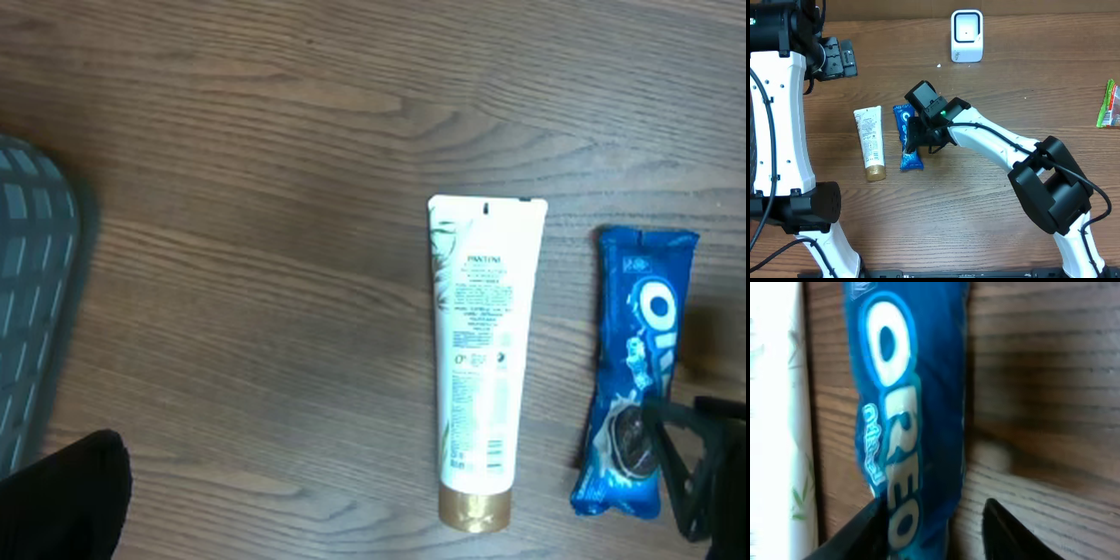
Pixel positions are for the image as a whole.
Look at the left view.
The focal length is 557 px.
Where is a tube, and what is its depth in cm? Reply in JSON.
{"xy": [485, 351], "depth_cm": 35.2}
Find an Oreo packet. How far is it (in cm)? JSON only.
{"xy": [642, 367], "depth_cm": 34.2}
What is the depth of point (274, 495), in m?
0.409
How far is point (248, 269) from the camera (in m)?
0.393
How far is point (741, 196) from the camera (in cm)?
36.3
